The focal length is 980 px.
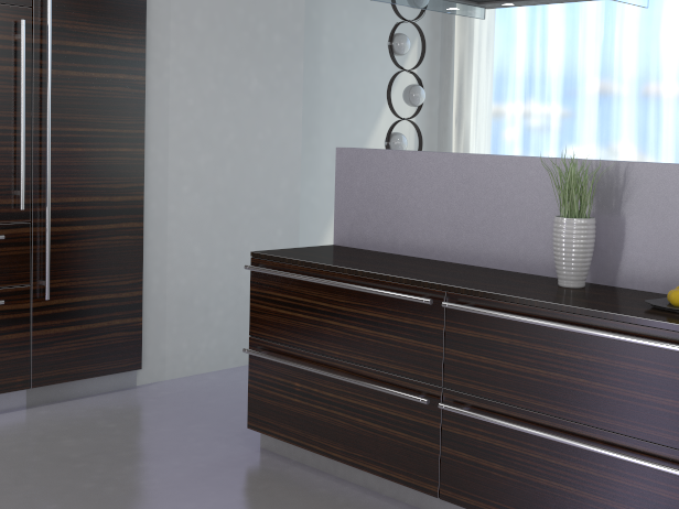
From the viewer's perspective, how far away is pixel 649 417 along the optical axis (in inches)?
112

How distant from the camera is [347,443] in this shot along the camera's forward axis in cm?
381

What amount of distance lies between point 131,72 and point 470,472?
9.08 feet

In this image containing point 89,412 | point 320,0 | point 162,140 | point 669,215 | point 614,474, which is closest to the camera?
point 614,474

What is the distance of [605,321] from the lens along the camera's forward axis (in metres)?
2.92

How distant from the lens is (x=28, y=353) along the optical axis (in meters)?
4.80

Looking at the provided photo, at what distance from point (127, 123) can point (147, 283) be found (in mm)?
855

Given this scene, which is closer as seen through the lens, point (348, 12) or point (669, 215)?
point (669, 215)

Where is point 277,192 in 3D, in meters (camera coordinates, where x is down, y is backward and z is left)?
(-0.37, -5.79, 0.36)

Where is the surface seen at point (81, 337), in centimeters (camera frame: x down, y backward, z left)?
(41, -498, 127)

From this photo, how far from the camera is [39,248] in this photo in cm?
477

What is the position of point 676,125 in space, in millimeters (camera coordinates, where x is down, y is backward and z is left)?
(-853, -6278, -2224)

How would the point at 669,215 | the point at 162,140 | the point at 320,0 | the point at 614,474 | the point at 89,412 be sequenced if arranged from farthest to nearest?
the point at 320,0, the point at 162,140, the point at 89,412, the point at 669,215, the point at 614,474

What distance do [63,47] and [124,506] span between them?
7.36 ft

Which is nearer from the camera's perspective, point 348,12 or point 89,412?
point 89,412

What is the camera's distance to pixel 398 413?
360 centimetres

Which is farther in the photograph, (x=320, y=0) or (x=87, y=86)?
(x=320, y=0)

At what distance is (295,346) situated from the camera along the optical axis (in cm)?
401

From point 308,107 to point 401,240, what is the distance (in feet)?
9.96

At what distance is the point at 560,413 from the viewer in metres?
3.07

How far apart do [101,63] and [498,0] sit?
1.98 meters

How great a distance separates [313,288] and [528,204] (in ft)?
2.98

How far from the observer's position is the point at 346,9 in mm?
7153
